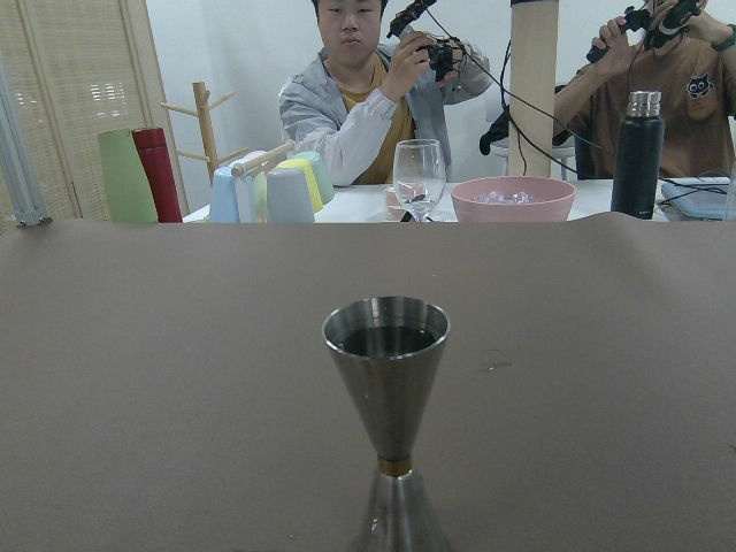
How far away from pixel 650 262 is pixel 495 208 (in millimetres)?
287

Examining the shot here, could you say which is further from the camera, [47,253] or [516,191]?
[516,191]

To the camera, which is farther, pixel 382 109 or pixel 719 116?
pixel 719 116

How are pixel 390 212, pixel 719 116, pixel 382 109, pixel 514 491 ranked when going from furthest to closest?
pixel 719 116, pixel 382 109, pixel 390 212, pixel 514 491

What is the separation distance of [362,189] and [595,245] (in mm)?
871

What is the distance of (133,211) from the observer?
856 mm

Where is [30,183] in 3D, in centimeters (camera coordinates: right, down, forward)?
(-51.2, -14.5, 80.8)

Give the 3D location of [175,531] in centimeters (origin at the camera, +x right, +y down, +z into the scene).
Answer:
(-9.4, 12.3, 25.9)

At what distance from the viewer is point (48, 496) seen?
28.8cm

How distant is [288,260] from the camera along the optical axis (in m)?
0.612

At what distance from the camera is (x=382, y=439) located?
0.203 m

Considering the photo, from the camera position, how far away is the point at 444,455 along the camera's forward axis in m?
0.296

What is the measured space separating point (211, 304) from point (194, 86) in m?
0.730

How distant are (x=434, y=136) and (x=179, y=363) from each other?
1.103m

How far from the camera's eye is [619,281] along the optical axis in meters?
0.495

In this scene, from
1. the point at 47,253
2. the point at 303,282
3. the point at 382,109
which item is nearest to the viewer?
the point at 303,282

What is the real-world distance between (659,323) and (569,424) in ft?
0.521

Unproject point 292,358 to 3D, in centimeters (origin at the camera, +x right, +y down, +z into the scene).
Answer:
(-5.8, 6.0, 40.6)

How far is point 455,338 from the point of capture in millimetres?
416

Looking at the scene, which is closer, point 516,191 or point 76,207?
point 516,191

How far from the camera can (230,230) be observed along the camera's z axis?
2.413 feet

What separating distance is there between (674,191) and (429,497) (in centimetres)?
98.9

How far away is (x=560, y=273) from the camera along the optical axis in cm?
52.2
